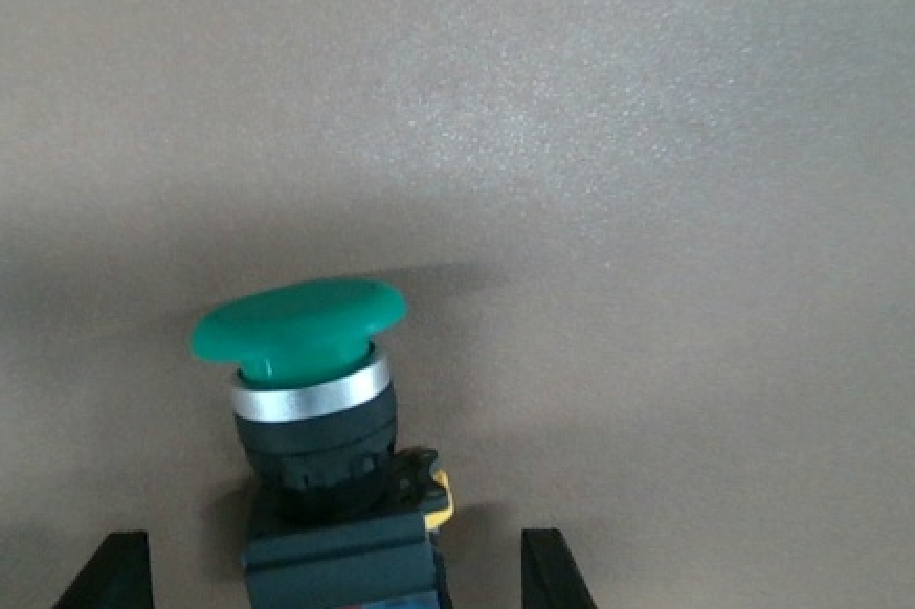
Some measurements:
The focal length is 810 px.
tool-frame move to the green cap (cm; count right and down and forward as positive) = [-1, -5, -2]
